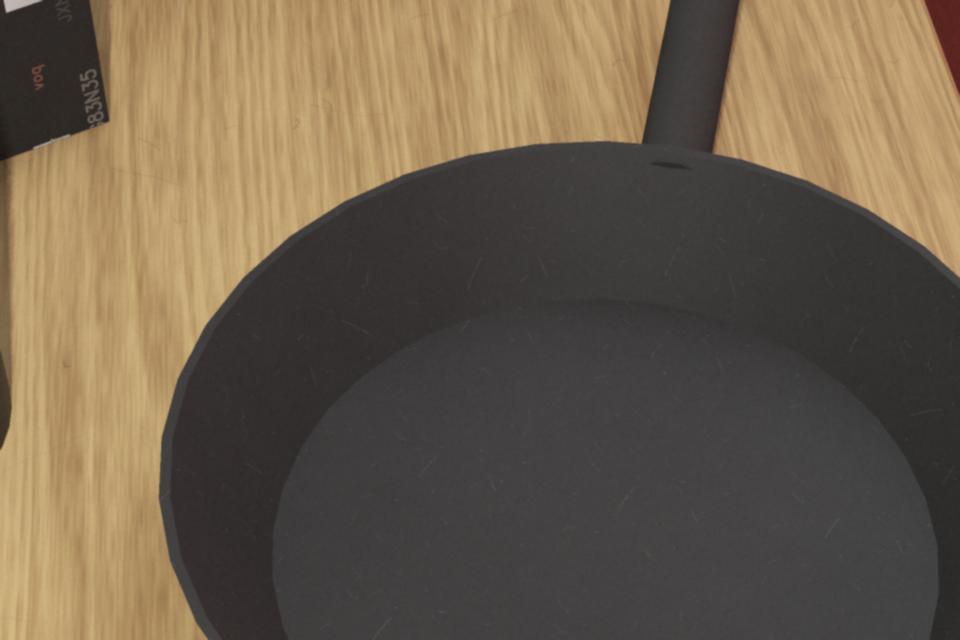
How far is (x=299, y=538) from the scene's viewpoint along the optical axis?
2.085 ft

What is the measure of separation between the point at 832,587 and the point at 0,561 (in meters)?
0.232

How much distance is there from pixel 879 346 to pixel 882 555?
6.7 centimetres

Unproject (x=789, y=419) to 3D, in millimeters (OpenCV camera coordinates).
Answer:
(91, 29, 664)

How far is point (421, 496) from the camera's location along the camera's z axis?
2.118ft

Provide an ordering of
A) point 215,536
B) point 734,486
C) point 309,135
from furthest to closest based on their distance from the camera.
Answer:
1. point 309,135
2. point 734,486
3. point 215,536

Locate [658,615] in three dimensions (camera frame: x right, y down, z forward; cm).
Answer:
(4.9, 8.0, 61.7)

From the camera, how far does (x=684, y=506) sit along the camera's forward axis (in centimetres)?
64.3

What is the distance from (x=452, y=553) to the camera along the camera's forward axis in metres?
0.632

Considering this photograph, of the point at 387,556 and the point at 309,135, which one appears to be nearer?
the point at 387,556

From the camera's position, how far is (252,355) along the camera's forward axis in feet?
2.117

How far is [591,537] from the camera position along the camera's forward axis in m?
0.635

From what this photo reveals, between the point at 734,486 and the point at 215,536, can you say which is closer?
the point at 215,536

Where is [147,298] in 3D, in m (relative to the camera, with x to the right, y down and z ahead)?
(-0.103, -0.007, 0.705)

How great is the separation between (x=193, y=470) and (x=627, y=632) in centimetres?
12.5

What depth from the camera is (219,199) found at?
0.735 metres

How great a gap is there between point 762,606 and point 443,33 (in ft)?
0.865

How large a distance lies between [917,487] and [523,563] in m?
0.116

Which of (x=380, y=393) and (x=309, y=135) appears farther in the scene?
(x=309, y=135)

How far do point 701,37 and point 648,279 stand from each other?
0.079m

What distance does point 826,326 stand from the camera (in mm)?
675

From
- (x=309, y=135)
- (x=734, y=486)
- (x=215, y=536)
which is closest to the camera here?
(x=215, y=536)

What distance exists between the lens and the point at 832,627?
614 mm
